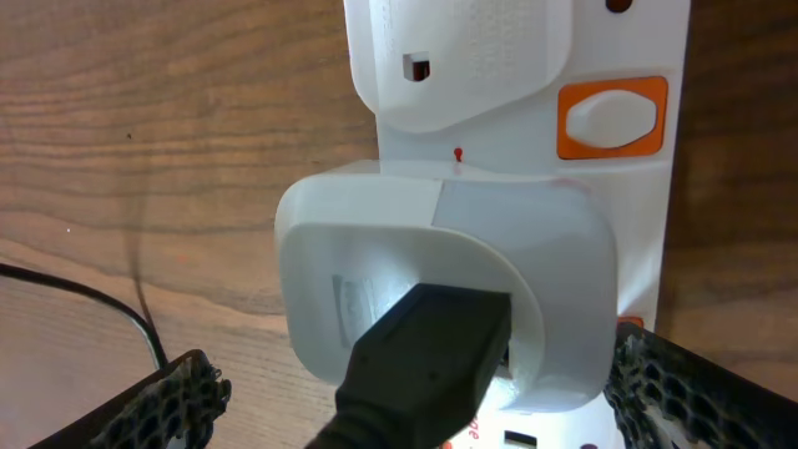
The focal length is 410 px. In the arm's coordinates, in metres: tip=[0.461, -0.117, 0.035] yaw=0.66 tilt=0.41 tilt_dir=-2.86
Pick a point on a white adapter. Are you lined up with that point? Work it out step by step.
White adapter: at (519, 91)
Spot straight below the gripper: (446, 292)
Error right in the picture ≈ 0.022 m
Error up in the picture ≈ 0.063 m
Picture right, in the arm's axes = (cos(yaw), sin(yaw)) = (cos(0.66), sin(0.66)) = (0.790, 0.613)
Picture up, in the arm's axes = (-sin(yaw), cos(yaw)) = (-0.613, 0.790)
Move = error right × picture right + error up × picture up = 0.022 × (0.790, 0.613) + 0.063 × (-0.613, 0.790) = (-0.021, 0.063) m
Goal = tip + move = (0.461, -0.117) + (-0.021, 0.063) = (0.440, -0.054) m
Length of the move = √((-0.021)² + 0.063²) = 0.066 m
Lined up (within 0.02 m)? 0.066 ≥ 0.02, so no
